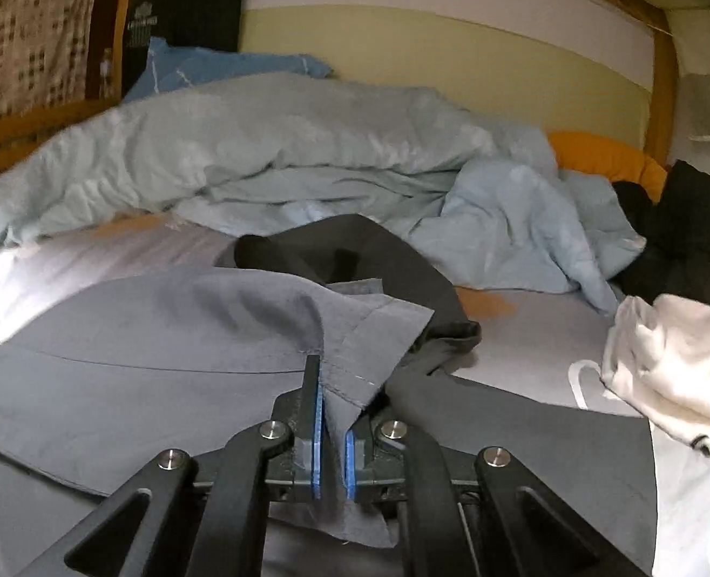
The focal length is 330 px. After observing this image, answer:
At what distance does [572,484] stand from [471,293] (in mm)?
312

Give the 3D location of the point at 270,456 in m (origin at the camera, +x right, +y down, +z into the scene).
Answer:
(-0.019, 0.039, 0.069)

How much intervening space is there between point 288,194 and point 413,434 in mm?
541

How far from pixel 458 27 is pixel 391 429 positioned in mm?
1068

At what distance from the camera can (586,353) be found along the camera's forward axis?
0.343 metres

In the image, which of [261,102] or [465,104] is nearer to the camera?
[261,102]

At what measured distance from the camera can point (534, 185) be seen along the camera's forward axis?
491 millimetres

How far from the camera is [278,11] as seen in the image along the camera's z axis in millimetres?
749

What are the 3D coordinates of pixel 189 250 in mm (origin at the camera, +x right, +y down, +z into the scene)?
(-249, -57, 455)

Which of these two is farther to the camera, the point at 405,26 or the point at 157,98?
the point at 405,26

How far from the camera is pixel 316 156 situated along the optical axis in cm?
57.1

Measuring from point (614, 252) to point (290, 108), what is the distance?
0.689 metres

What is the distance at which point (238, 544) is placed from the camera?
41 mm

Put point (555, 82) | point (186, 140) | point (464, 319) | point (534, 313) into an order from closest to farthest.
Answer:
point (464, 319) < point (534, 313) < point (186, 140) < point (555, 82)

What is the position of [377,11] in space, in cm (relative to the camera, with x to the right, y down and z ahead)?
(8.5, -81.4, 72.8)

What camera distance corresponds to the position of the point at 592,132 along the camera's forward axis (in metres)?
0.786

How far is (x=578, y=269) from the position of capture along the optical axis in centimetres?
44.4

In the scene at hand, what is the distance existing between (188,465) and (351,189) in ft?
1.850

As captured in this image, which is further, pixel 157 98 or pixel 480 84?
pixel 480 84

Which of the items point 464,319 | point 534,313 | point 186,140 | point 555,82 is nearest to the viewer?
point 464,319

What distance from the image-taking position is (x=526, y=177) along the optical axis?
1.645ft

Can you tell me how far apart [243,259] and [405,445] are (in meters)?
0.298

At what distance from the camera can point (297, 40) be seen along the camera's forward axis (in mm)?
797
